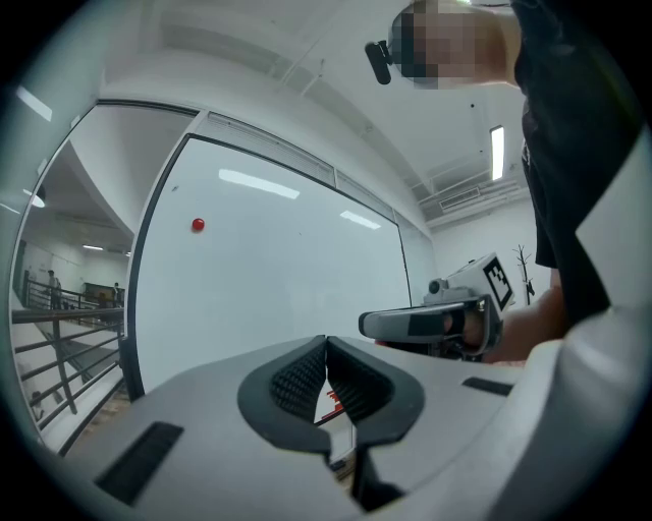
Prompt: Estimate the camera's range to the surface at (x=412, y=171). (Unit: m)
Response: 2.53 m

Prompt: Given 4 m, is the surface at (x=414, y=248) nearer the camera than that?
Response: yes

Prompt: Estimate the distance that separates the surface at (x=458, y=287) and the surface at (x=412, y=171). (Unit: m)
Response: 3.34 m

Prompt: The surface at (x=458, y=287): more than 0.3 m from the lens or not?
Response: no

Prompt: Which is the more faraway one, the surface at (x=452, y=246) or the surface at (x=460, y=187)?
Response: the surface at (x=452, y=246)

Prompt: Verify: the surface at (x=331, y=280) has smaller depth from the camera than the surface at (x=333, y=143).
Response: yes

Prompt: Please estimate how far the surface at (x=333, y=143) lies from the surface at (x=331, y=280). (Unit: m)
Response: 1.71 m

